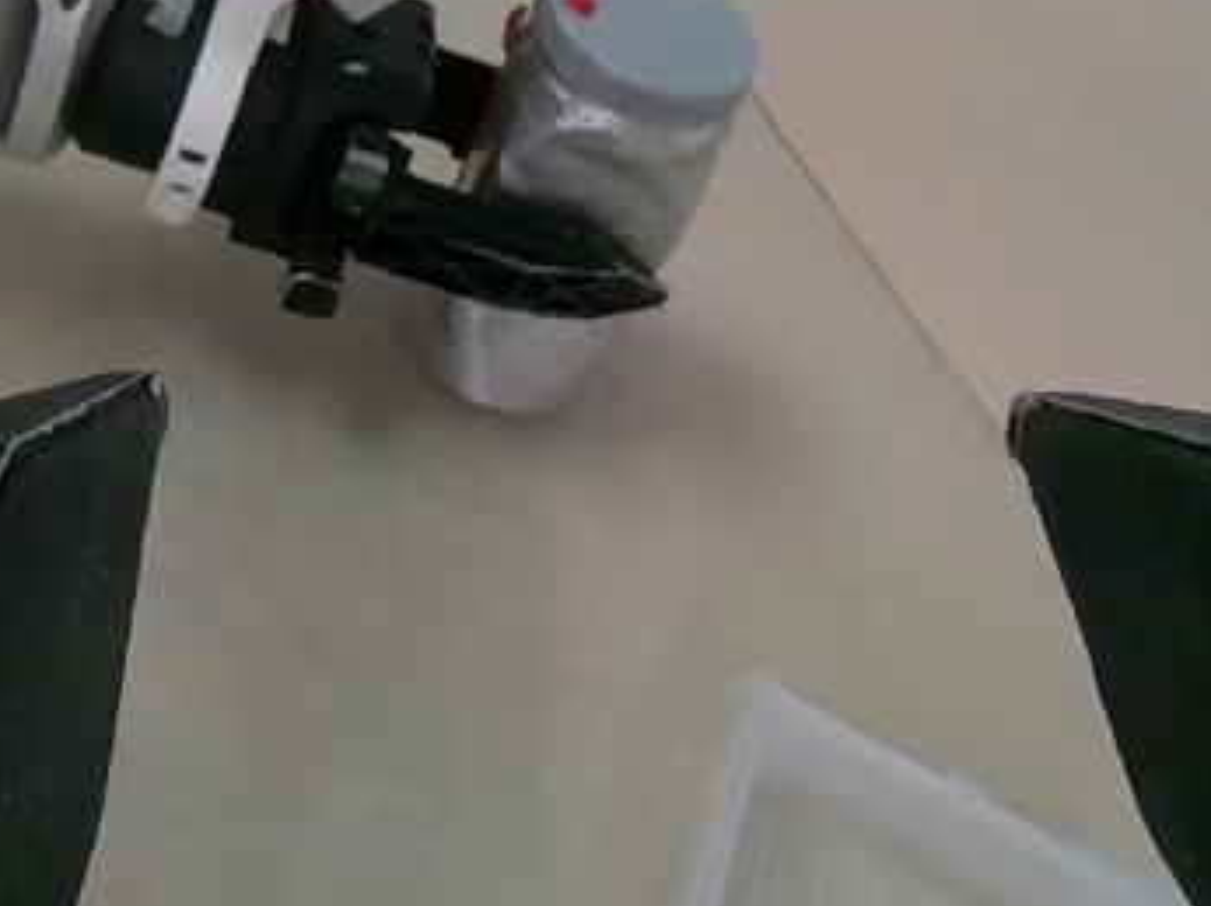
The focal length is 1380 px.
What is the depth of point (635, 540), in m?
0.339
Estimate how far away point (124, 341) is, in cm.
33.0
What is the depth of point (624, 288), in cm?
32.0
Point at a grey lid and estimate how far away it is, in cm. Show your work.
Position in the image: (635, 29)
Edges: (538, 1), (754, 73)
Span in pixels = √((754 − 538)² + (73 − 1)²) = 228 px
Real span ≈ 5.1 cm
Depth = focal length × real span ÷ span in pixels = 1380 × 5.1 ÷ 228 = 30.9 cm
